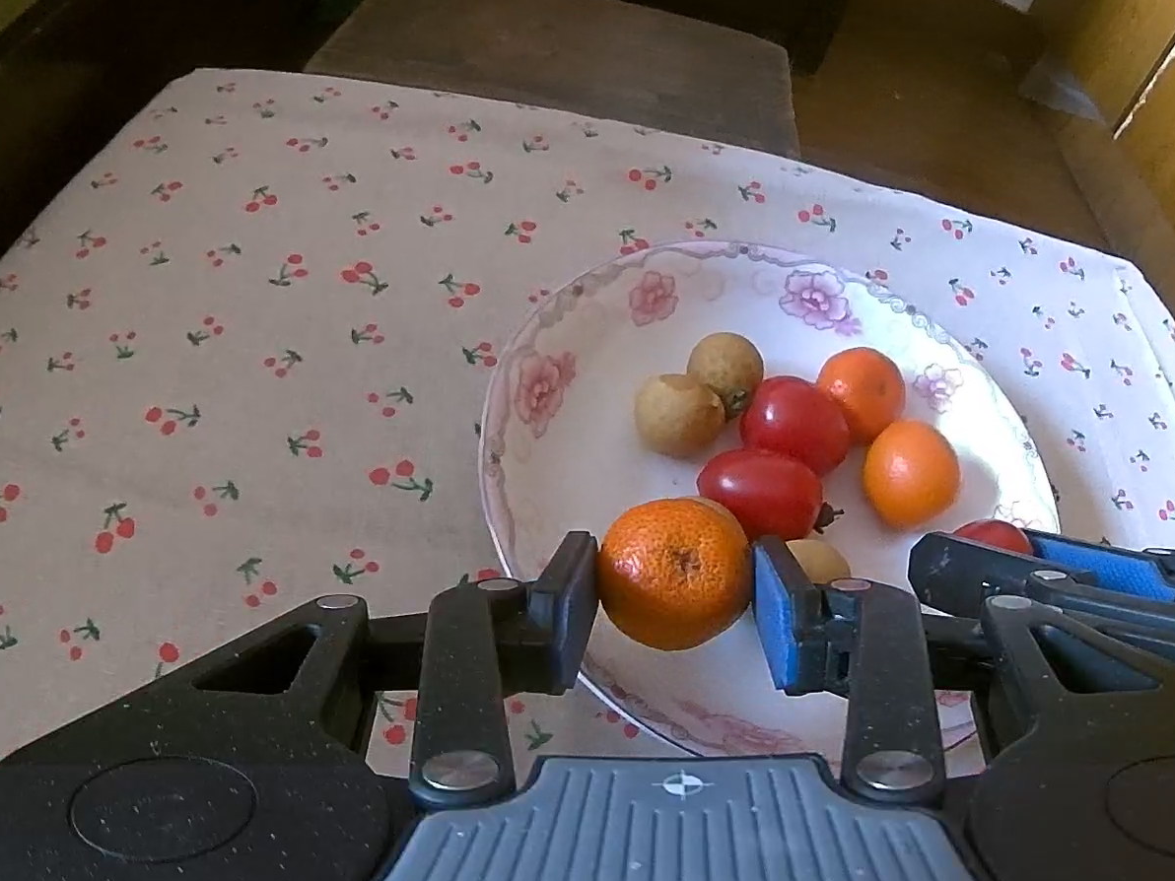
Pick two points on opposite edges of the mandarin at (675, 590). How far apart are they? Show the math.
Actual size: about 3.1 cm
Opposite edges: (672, 499), (677, 651)
Size in the image = sqrt((677 - 672)^2 + (651 - 499)^2) = 152 px
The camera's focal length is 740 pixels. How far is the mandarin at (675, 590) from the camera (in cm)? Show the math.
Depth = focal length * actual size / size in the image = 740 * 3.1 / 152 = 15.1 cm
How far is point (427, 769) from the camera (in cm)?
6.0
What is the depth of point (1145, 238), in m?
0.872
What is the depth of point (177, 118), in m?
0.278
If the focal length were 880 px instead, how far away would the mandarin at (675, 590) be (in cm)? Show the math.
Depth = focal length * actual size / size in the image = 880 * 3.1 / 152 = 17.9 cm
